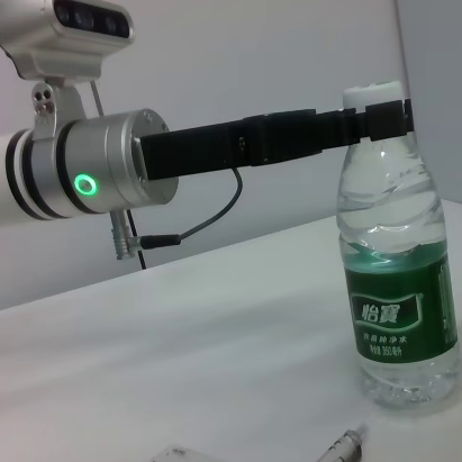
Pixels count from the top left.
**Question:** Confirm or deny: the bottle is wider than 3 centimeters.
Options: Yes | No
**Answer:** Yes

**Question:** I want to know how far the bottle is from the camera.
Options: 35.4 centimeters | 18.3 centimeters
**Answer:** 35.4 centimeters

**Question:** Give an estimate of the overall length of the bottle.
Options: 7.3 centimeters | 14.7 centimeters | 29.8 centimeters
**Answer:** 14.7 centimeters

